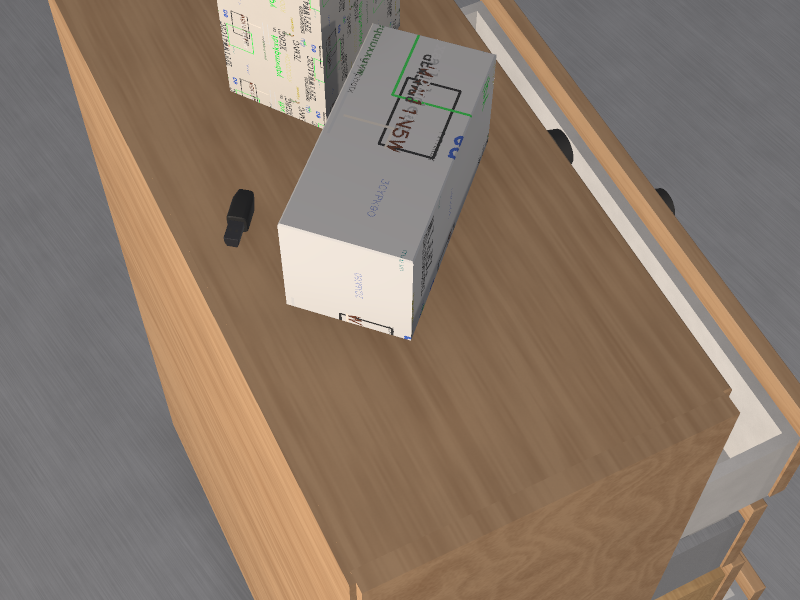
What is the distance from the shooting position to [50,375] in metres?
1.38

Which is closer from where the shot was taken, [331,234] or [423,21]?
[331,234]

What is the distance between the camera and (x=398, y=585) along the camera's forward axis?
0.63 meters

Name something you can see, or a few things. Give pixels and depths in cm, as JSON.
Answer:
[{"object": "box", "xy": [387, 181], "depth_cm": 65.5}]

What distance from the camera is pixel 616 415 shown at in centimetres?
66.9

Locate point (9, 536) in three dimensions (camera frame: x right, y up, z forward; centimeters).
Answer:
(-36.9, -22.4, 128.5)

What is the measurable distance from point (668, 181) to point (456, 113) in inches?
34.63

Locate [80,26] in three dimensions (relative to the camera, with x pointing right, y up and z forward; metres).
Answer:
(-0.189, 0.162, 0.804)

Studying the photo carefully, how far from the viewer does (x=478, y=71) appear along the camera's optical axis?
0.69m

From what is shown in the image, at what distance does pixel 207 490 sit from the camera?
4.140 ft

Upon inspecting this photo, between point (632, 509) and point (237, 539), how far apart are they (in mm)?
518

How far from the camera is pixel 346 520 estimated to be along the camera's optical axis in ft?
2.10

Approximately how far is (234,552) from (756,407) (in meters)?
0.57

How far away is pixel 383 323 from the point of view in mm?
685

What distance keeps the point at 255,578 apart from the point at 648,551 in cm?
44.0

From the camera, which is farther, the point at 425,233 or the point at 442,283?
the point at 442,283

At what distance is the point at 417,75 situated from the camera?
69.1 centimetres

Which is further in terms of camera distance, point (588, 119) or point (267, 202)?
point (588, 119)
